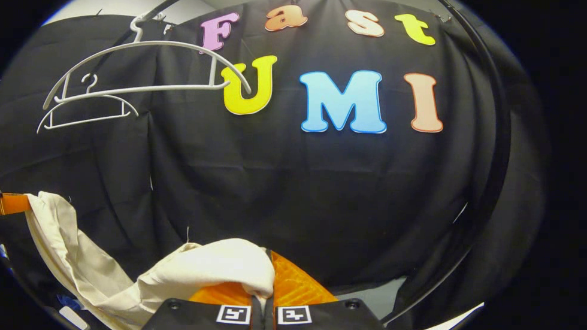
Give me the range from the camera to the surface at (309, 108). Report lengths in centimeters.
75.4
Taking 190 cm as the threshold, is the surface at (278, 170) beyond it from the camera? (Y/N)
N.
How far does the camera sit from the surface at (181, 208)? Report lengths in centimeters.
91.2
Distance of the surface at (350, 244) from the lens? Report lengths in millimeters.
830
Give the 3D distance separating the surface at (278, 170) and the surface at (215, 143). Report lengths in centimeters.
33.6
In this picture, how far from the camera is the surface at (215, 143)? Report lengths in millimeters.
844
